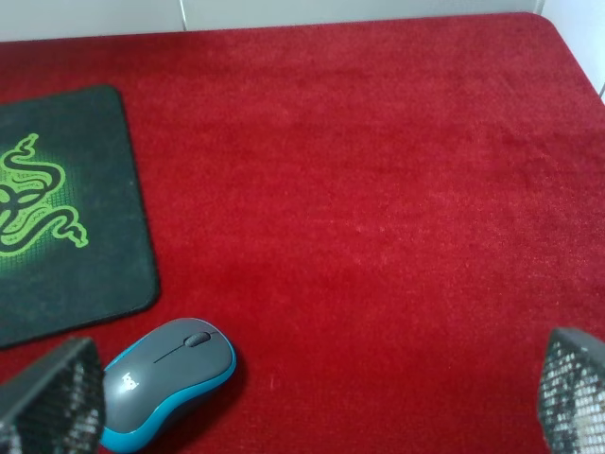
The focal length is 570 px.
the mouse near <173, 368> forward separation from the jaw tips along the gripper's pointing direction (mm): 194
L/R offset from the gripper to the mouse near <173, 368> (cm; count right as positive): -7.6
